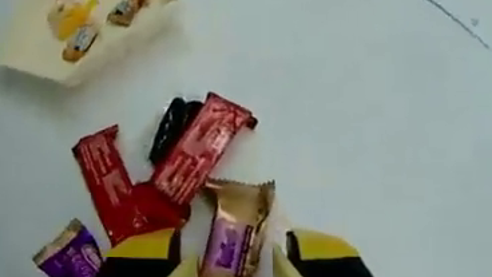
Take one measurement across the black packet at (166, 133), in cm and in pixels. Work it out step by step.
Physical size ≈ 4.5 cm
Endpoints: (150, 158), (188, 101)
Apparent size = √((188 − 150)² + (158 − 101)²) = 69 px
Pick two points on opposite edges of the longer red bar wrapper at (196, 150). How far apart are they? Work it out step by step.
Physical size ≈ 6.9 cm
Endpoints: (162, 193), (235, 104)
Apparent size = √((235 − 162)² + (193 − 104)²) = 115 px
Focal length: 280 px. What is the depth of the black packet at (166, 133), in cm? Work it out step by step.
Depth = focal length × physical size ÷ apparent size = 280 × 4.5 ÷ 69 = 18.3 cm
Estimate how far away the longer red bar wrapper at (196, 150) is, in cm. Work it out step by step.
Depth = focal length × physical size ÷ apparent size = 280 × 6.9 ÷ 115 = 16.8 cm
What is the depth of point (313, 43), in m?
0.23
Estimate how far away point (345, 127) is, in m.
0.18
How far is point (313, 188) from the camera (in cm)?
16.2
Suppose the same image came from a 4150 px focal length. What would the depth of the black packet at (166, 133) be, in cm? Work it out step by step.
Depth = focal length × physical size ÷ apparent size = 4150 × 4.5 ÷ 69 = 270.7 cm
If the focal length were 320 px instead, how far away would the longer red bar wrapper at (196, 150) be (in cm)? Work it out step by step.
Depth = focal length × physical size ÷ apparent size = 320 × 6.9 ÷ 115 = 19.2 cm
